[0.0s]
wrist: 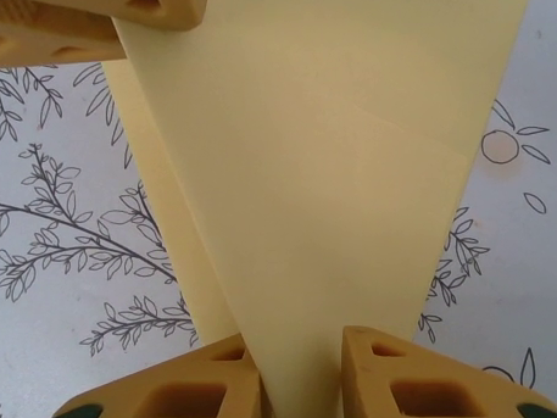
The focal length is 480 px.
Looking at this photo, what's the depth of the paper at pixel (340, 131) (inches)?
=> 3.9
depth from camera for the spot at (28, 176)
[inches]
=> 4.5
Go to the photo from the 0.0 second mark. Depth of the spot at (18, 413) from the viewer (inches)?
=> 4.3
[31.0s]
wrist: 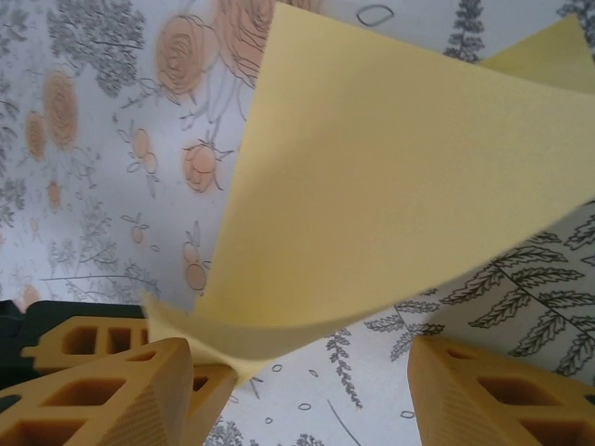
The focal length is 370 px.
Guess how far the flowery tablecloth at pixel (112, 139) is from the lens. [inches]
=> 6.6
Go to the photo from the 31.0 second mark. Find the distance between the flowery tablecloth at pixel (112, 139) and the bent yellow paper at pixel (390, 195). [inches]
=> 5.4
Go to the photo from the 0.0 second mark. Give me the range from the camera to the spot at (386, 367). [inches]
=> 3.0
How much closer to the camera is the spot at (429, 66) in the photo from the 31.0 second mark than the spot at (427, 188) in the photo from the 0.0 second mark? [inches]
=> 0.9
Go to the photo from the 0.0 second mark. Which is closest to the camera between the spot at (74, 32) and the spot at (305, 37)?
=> spot at (74, 32)
